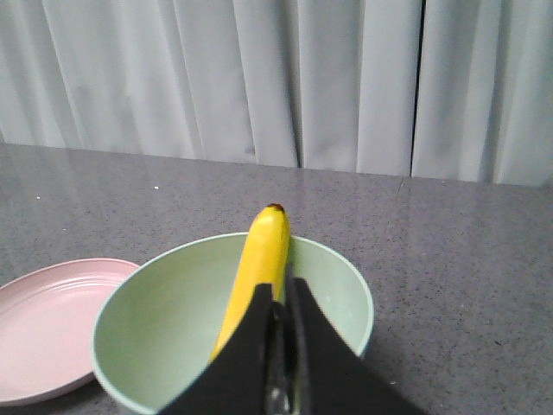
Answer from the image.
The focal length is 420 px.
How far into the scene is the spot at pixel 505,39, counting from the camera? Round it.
60 centimetres
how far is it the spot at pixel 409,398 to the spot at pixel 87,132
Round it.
86 centimetres
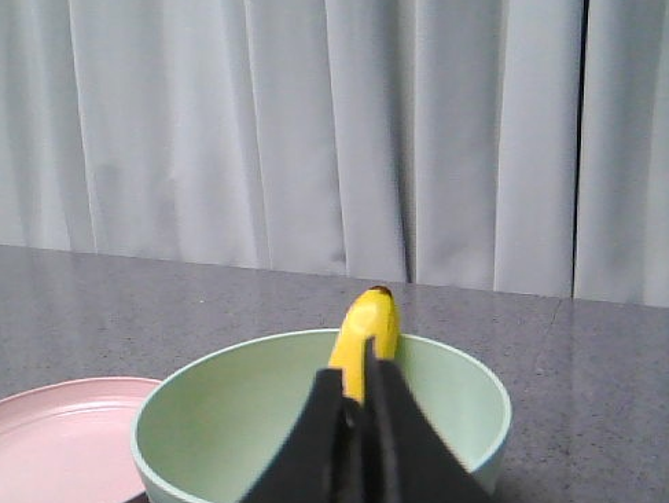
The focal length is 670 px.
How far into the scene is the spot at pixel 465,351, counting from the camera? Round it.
66 centimetres
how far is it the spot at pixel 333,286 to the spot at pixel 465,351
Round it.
25 centimetres
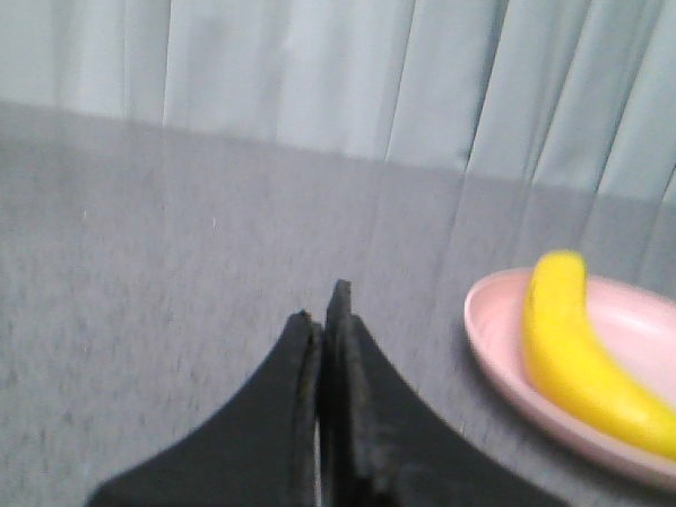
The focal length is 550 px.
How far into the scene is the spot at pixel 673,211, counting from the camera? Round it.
77 centimetres
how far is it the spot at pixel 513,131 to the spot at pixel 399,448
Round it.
76 centimetres
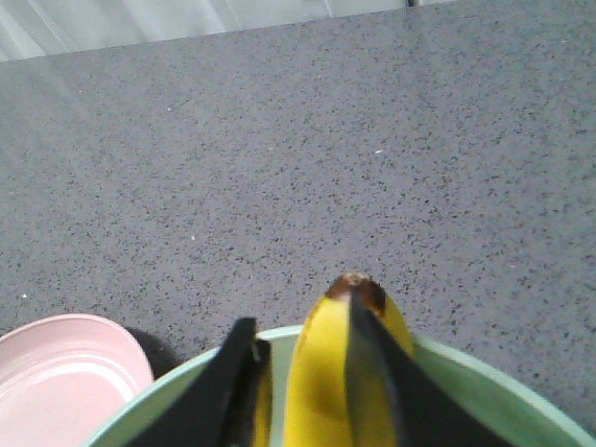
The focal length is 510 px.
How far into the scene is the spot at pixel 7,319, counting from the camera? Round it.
40 centimetres
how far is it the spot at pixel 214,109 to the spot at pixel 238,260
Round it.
21 centimetres
